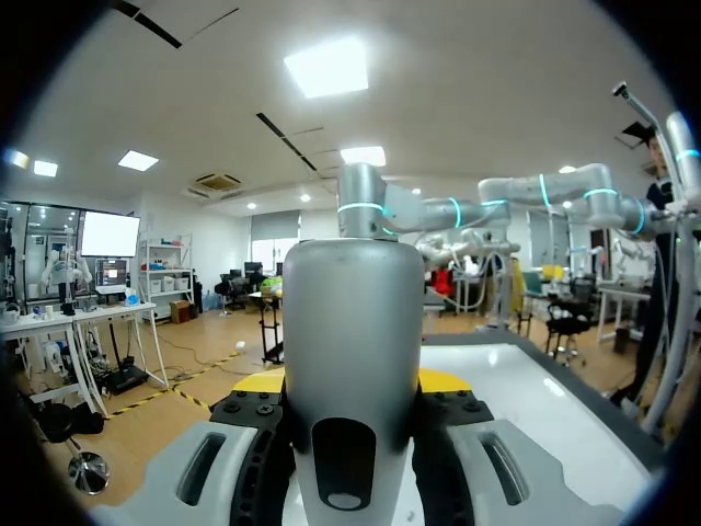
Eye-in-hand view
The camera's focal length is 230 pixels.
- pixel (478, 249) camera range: 149 cm
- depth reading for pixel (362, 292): 7 cm
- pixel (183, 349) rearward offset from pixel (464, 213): 162 cm
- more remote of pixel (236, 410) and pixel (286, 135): Pixel (286, 135)
